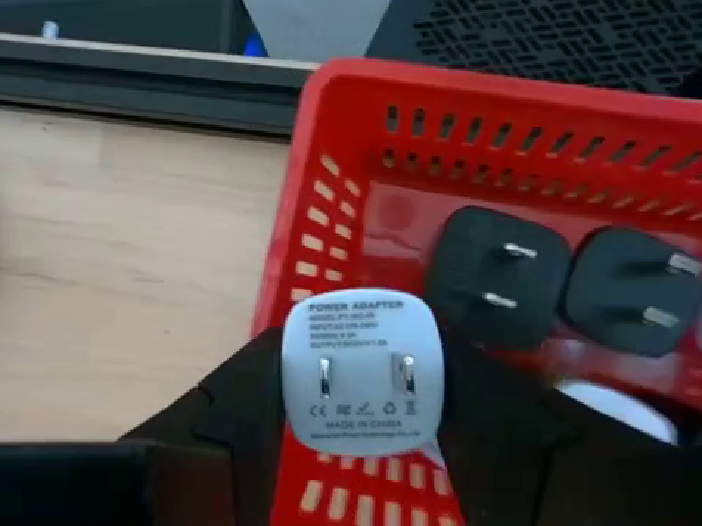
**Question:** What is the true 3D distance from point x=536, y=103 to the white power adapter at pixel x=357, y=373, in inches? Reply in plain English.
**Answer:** Straight-line distance, point x=536, y=103 to the white power adapter at pixel x=357, y=373: 2.6 inches.

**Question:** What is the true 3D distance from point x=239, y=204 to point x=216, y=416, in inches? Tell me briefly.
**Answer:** Straight-line distance, point x=239, y=204 to point x=216, y=416: 4.6 inches.

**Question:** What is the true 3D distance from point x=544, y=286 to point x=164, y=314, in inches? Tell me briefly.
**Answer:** Straight-line distance, point x=544, y=286 to point x=164, y=314: 5.0 inches.

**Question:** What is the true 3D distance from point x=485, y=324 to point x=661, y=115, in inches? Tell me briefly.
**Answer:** Straight-line distance, point x=485, y=324 to point x=661, y=115: 2.6 inches.

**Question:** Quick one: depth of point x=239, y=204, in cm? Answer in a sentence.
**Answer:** The depth of point x=239, y=204 is 17.1 centimeters.

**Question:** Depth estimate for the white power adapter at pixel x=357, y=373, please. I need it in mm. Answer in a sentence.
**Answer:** The white power adapter at pixel x=357, y=373 is at a depth of 92 millimeters.

